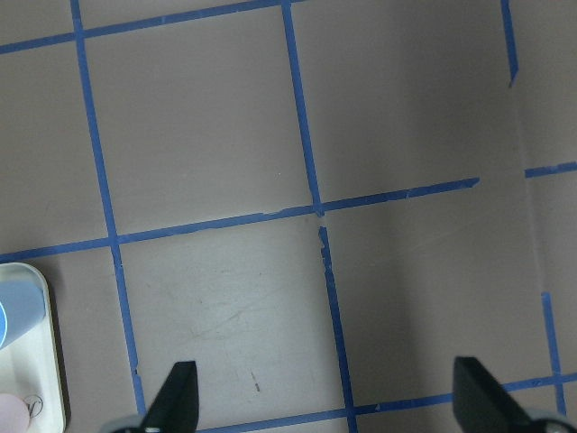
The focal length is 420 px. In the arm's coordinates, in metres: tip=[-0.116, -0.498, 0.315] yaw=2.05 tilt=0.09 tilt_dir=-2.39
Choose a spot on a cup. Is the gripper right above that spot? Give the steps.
Cup: pixel (22, 308)
Spot straight below the gripper: (309, 263)
Gap right in the picture ≈ -0.304 m
Gap up in the picture ≈ -0.039 m
Picture right, in the arm's axes = (cos(yaw), sin(yaw)) = (cos(2.05), sin(2.05)) = (-0.461, 0.887)
Picture up, in the arm's axes = (-sin(yaw), cos(yaw)) = (-0.887, -0.461)
Move = gap right × picture right + gap up × picture up = -0.304 × (-0.461, 0.887) + (-0.039) × (-0.887, -0.461) = (0.175, -0.252) m
Goal = tip + move = (-0.116, -0.498) + (0.175, -0.252) = (0.059, -0.750) m
Length of the move = √(0.175² + (-0.252)²) = 0.307 m
Lined up (within 0.02 m)? 0.307 ≥ 0.02, so no
